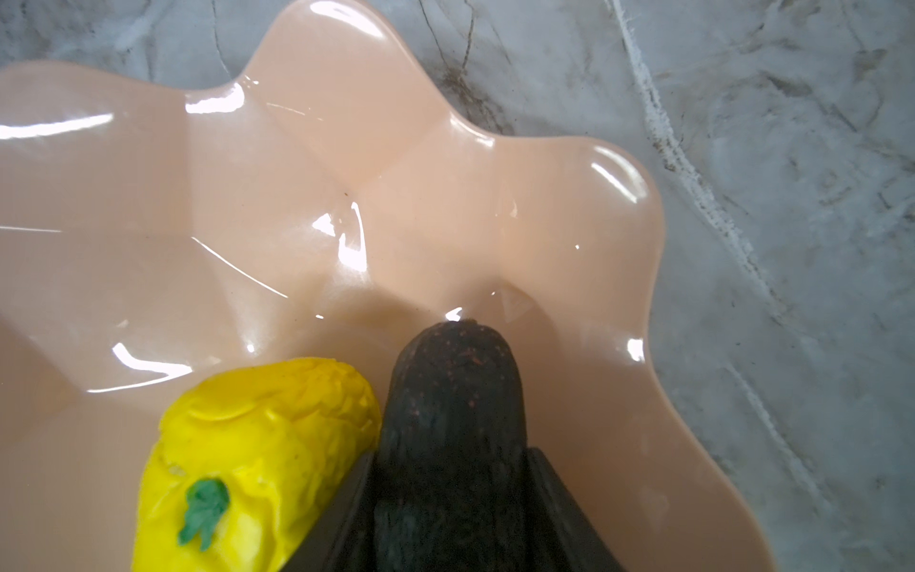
Relative to the gripper, where exactly is the yellow bumpy fruit at (257,446): left/right, above/below, ahead/behind?
A: 5 centimetres left, 2 centimetres up and 1 centimetre back
B: 5 centimetres right, 2 centimetres up and 1 centimetre back
-> A: 5 centimetres left, 2 centimetres up and 1 centimetre back
For the fruit bowl at (297,197), what's the left/right correction for the gripper?
A: 6 centimetres right
B: 6 centimetres left
-> B: 6 centimetres left
Vertically, in the gripper's view, how far is the fruit bowl at (297,197) from the jaws' center line?
A: 6 centimetres down
B: 6 centimetres up
-> B: 6 centimetres up
Robot, how far forward along the gripper's axis is the fruit bowl at (297,197) from your fingertips?
A: 7 centimetres
B: 14 centimetres
-> A: 7 centimetres
